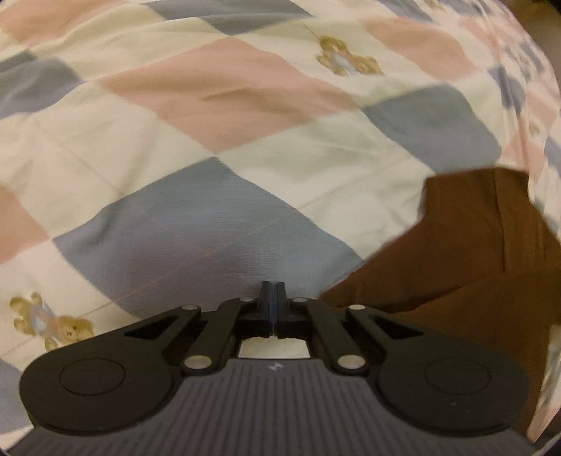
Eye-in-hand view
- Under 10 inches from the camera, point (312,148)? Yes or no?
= yes
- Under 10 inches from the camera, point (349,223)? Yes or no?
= yes
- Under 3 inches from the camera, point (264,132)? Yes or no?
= no
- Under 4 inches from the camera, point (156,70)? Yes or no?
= no
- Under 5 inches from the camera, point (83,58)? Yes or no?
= no
